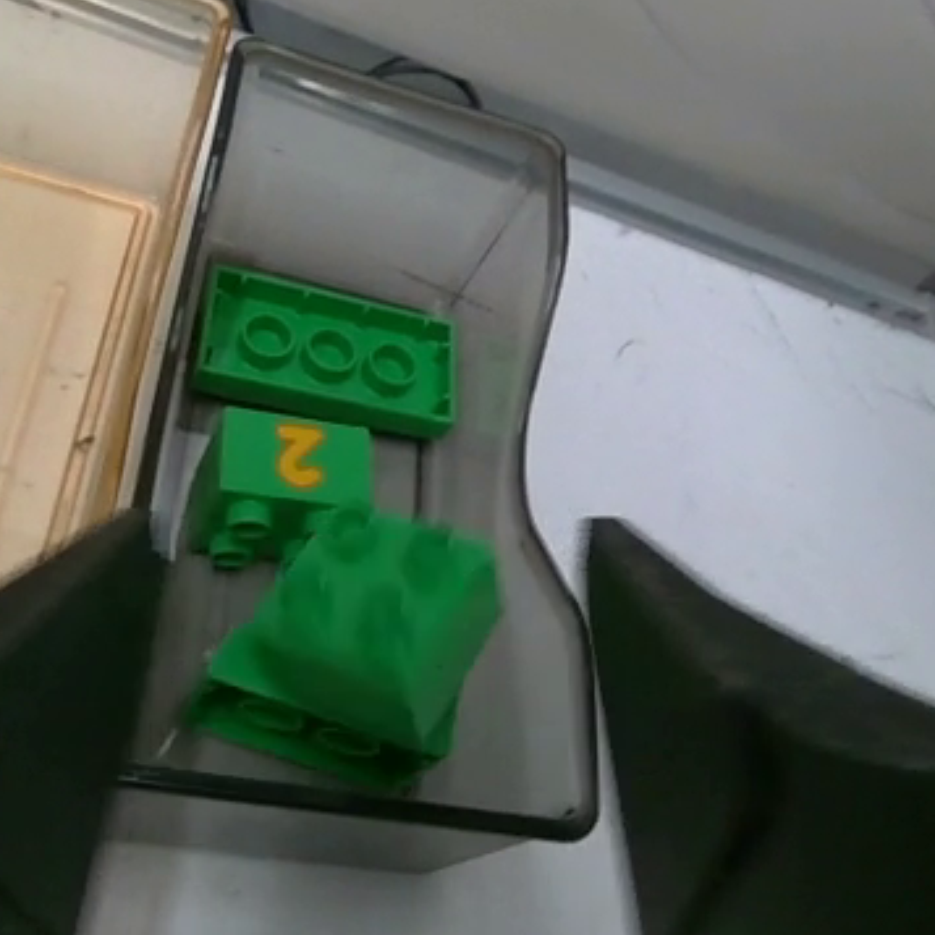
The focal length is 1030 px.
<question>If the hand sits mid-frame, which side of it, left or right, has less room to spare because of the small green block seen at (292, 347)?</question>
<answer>left</answer>
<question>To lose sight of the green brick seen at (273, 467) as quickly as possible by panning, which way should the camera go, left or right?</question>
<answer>right</answer>
